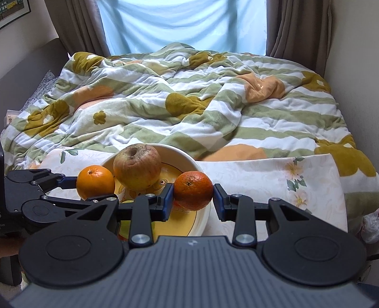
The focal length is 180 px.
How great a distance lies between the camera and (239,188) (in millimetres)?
257

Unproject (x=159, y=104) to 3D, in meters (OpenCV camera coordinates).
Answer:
(-0.116, -0.188, 0.649)

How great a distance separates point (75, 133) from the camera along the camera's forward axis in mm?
652

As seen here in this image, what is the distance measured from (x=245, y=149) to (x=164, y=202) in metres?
0.416

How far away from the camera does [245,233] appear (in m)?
0.062

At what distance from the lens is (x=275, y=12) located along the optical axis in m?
0.748

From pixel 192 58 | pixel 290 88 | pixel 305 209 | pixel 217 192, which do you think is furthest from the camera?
pixel 192 58

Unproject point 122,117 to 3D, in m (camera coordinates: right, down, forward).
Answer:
(-0.266, -0.144, 0.666)

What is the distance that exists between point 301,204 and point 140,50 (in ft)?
5.055

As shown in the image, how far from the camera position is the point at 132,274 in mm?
41

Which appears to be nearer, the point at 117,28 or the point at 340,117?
the point at 340,117

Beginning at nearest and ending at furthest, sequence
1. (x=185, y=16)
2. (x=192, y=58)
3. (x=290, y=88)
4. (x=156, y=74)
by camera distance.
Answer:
(x=290, y=88) < (x=156, y=74) < (x=192, y=58) < (x=185, y=16)

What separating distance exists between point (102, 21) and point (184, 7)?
67.8 centimetres

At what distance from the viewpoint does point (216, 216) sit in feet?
0.776

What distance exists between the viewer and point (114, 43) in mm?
1221

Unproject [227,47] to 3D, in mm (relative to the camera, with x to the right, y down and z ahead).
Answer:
(292, -806, 1157)

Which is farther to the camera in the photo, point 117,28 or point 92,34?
point 117,28

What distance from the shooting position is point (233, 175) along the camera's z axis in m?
0.280

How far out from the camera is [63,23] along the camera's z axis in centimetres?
88.4

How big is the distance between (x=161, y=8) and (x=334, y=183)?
1438 mm

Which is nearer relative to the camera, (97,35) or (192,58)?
(192,58)

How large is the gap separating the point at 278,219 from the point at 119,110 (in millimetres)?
715

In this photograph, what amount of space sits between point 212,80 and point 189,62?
238 millimetres
